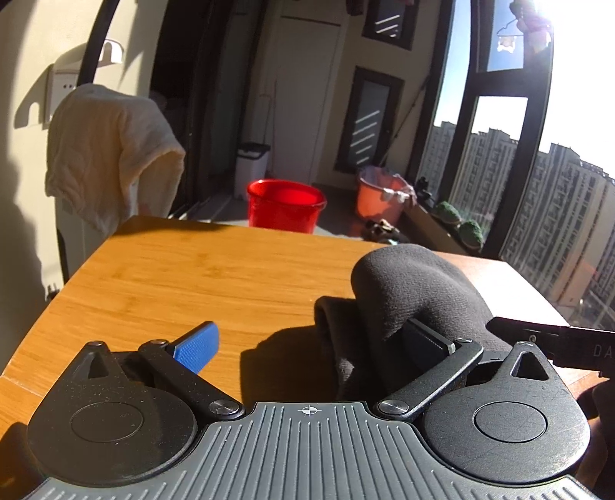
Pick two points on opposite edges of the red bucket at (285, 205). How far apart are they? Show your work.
Real span: about 30.1 cm
Edges: (249, 201), (321, 210)
Span in pixels = sqrt((321 - 249)^2 + (210 - 201)^2) = 73 px
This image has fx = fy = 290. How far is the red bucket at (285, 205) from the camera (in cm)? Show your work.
Distance from the camera = focal length * real span / span in pixels = 290 * 30.1 / 73 = 119.6 cm
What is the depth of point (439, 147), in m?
2.143
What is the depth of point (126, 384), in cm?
6.2
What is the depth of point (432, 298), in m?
0.146
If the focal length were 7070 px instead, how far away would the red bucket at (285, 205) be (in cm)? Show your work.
Distance from the camera = focal length * real span / span in pixels = 7070 * 30.1 / 73 = 2915.2 cm
